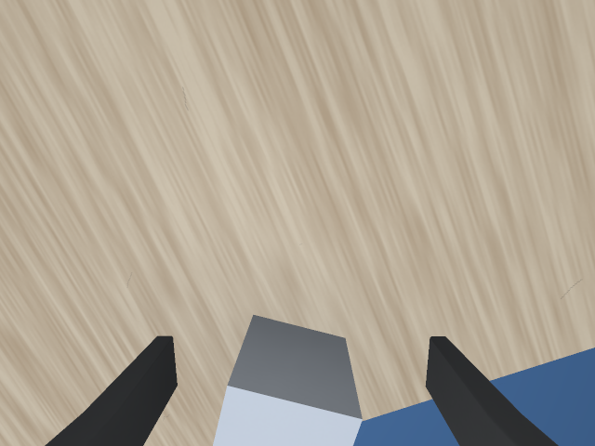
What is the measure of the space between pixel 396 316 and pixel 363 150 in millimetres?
55

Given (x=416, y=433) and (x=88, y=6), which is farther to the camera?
(x=416, y=433)

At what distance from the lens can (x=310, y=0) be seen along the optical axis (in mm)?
79

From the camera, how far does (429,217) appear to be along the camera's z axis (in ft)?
0.293

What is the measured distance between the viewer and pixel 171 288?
0.319 feet

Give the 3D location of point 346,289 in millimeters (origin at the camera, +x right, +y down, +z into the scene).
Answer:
(16, 22, 95)

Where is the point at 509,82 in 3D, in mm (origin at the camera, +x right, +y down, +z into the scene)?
(59, -39, 81)

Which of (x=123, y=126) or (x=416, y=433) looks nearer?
(x=123, y=126)

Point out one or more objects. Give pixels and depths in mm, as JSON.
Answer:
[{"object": "block", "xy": [289, 389], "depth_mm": 70}]

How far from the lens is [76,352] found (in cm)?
10.3

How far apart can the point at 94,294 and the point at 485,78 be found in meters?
0.138

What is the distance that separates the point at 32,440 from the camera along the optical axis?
0.112 m

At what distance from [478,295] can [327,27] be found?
9.2cm

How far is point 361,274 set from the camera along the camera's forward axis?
9.4 centimetres

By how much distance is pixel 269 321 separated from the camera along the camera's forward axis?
0.097 metres

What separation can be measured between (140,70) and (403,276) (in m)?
0.100

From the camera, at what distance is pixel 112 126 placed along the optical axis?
0.087m
